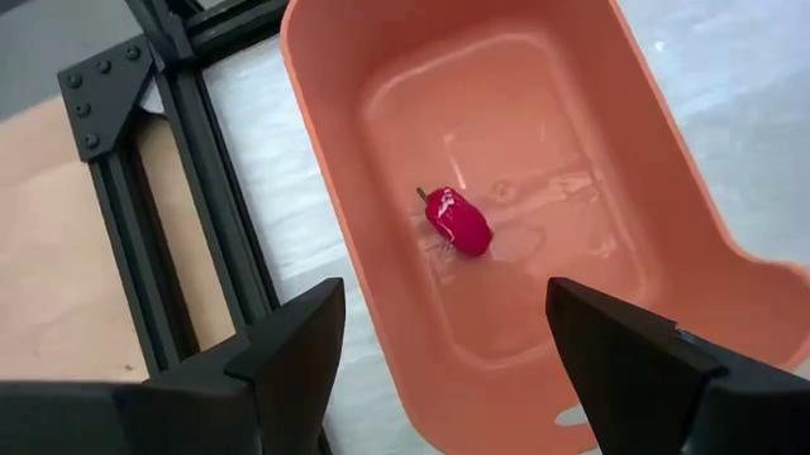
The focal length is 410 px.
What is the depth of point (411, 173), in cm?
23.5
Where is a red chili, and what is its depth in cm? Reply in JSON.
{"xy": [453, 215], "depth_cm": 21.1}
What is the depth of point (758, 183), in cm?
21.4
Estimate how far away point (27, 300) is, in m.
0.27
